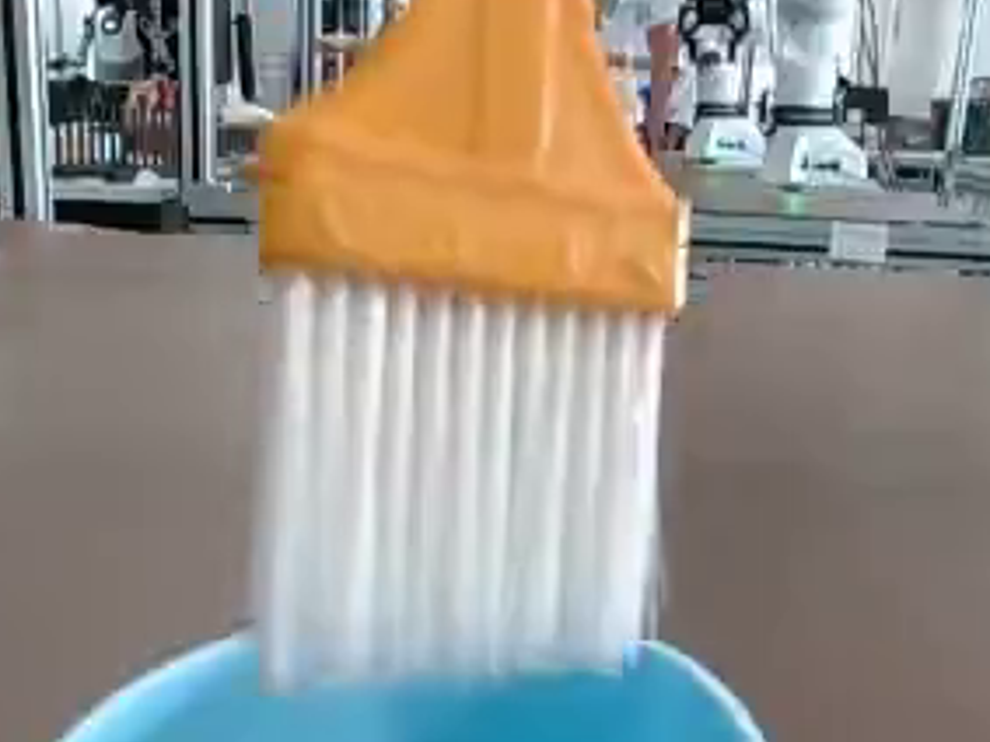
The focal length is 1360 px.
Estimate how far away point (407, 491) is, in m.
0.114
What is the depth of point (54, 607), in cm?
38.3
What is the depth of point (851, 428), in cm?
64.8
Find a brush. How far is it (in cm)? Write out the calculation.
Pixel: (477, 232)
Edge pixels: (263, 185), (669, 189)
Apparent size = sqrt((669 - 263)^2 + (189 - 185)^2) = 406 px
Physical size: about 3.6 cm
Depth = focal length * physical size / apparent size = 1360 * 3.6 / 406 = 12.1 cm
